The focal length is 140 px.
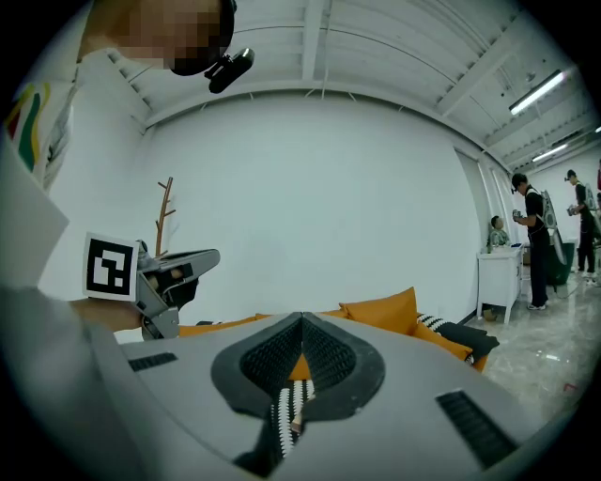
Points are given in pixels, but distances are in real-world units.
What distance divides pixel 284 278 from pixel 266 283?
4.73 inches

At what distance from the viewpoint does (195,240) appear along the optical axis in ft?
2.909

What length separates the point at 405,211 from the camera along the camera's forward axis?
103.3 centimetres

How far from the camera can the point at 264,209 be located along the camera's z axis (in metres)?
0.949

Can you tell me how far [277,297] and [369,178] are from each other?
3.711ft

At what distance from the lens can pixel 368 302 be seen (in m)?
0.760

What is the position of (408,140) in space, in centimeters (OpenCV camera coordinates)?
(115.2, -109.3, 115.1)

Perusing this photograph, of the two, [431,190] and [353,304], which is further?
[431,190]

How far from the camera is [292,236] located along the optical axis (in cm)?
93.9

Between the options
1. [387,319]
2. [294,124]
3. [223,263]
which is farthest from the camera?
[294,124]

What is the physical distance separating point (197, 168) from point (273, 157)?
660mm

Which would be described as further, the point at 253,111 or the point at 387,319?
the point at 253,111

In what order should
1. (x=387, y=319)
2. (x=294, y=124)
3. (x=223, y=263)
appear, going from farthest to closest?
(x=294, y=124)
(x=223, y=263)
(x=387, y=319)

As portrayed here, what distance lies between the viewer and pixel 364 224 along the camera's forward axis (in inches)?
38.96

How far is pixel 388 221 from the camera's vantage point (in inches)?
39.74

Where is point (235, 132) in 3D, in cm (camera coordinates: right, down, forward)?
(-60.2, -96.2, 102.5)

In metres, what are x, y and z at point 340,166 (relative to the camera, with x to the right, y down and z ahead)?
(0.300, -0.585, 1.038)

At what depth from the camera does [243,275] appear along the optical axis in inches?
34.74

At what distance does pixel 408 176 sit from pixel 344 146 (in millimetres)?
672

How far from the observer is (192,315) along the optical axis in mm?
815

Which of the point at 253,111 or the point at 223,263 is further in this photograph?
the point at 253,111

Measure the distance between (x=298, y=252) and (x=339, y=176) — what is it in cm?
66.1

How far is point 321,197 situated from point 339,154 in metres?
0.442
